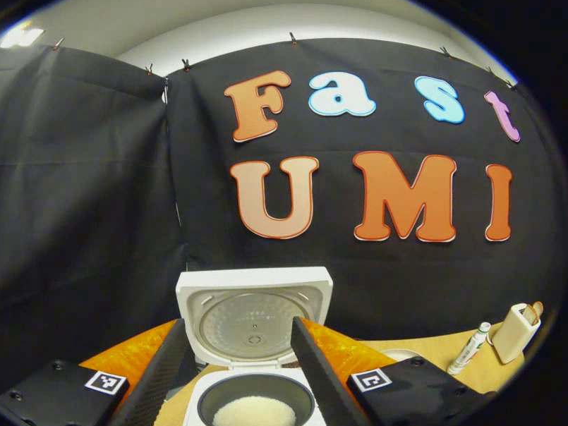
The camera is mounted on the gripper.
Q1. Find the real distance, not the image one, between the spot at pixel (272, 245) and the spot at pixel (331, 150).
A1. 43.3 centimetres

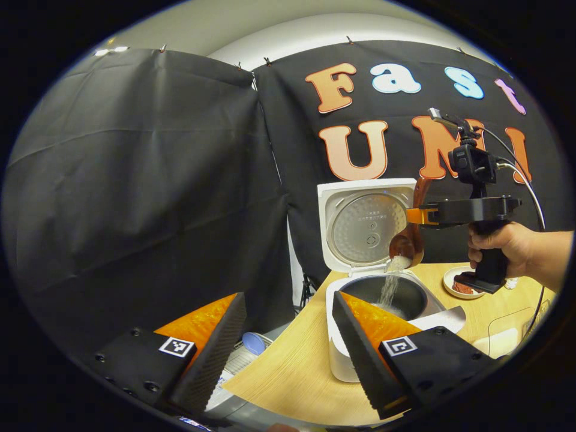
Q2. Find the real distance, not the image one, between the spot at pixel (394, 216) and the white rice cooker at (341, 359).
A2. 33.5 centimetres

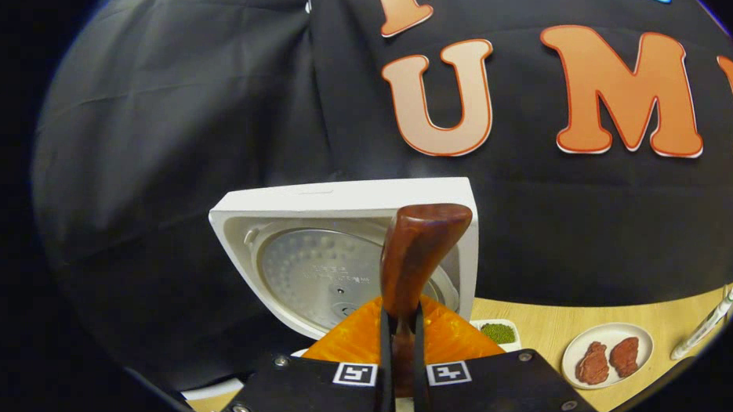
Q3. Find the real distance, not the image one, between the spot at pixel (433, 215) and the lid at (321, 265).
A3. 13.1 centimetres

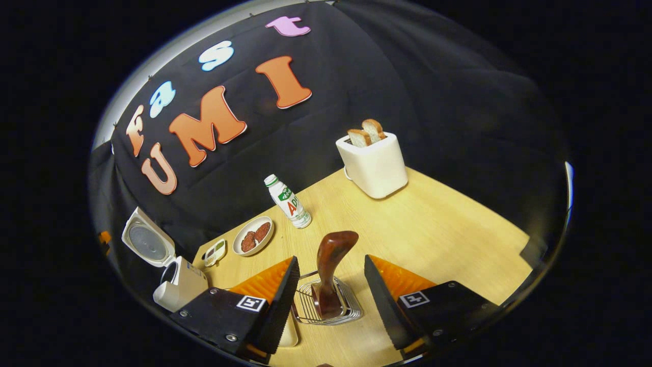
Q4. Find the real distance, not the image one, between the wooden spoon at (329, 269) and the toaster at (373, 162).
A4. 28.8 centimetres

